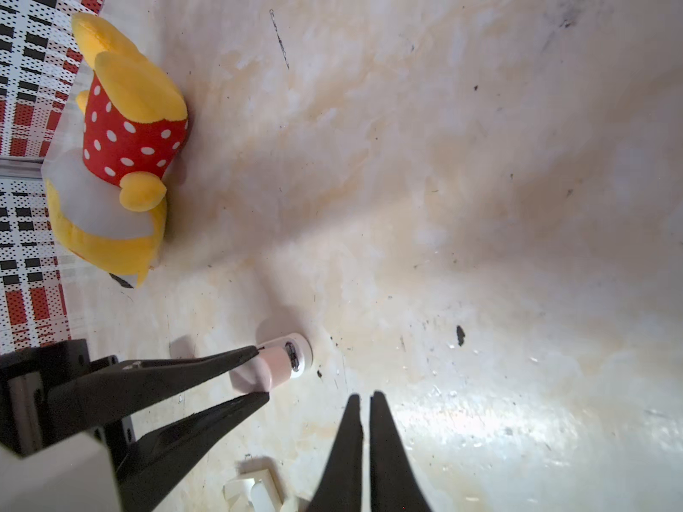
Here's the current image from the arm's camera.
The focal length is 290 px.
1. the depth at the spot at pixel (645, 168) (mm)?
~90 mm
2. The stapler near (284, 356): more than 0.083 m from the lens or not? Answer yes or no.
yes
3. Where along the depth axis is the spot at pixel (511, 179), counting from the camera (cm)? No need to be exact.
~12 cm
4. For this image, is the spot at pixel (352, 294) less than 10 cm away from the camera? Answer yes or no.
no
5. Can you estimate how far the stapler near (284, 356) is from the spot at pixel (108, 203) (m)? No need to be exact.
~0.20 m
